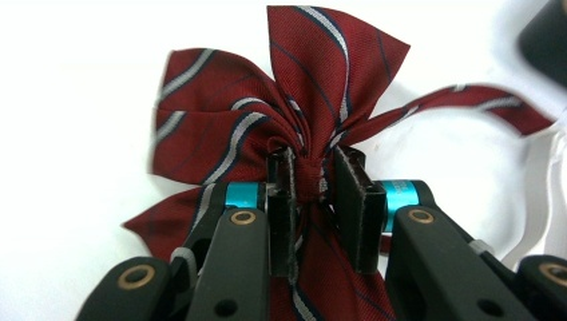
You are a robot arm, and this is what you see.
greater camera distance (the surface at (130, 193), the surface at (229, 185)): the surface at (130, 193)
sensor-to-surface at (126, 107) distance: 160mm
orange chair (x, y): no orange chair in view
